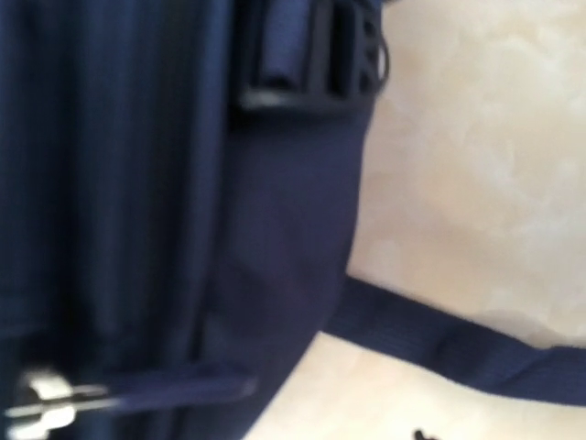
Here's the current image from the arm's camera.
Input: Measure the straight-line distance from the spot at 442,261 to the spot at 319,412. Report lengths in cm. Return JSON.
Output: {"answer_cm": 7.3}
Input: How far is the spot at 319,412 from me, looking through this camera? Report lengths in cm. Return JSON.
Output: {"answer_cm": 16.9}
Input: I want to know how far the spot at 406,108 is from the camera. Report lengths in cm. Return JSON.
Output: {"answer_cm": 16.6}
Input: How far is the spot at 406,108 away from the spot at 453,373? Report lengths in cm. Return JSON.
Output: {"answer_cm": 10.1}
